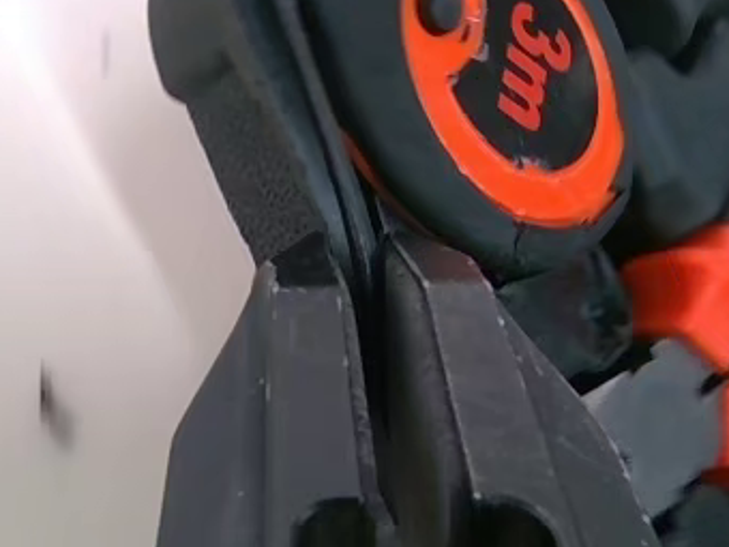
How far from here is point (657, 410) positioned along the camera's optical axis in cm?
10.8

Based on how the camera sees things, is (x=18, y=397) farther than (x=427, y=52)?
Yes

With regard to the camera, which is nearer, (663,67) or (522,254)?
(522,254)

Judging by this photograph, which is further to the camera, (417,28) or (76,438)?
(76,438)

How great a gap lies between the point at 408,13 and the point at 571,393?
5.4cm

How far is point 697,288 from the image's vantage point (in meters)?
0.11

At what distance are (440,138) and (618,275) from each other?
0.03 m

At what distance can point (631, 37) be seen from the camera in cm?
15.4

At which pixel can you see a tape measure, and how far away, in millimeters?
(515,65), 117 millimeters

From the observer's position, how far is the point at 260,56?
0.08 metres

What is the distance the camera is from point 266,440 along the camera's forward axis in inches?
2.27

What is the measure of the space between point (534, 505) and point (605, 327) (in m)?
0.05

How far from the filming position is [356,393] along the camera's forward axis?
2.46 inches

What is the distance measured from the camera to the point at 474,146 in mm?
109

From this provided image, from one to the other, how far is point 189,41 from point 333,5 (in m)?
0.02

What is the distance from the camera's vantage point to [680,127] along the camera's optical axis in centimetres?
15.1

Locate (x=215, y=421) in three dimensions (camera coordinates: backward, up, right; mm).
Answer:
(-61, -11, -11)

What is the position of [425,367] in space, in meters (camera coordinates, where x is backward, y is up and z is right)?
(-0.065, -0.007, 0.004)
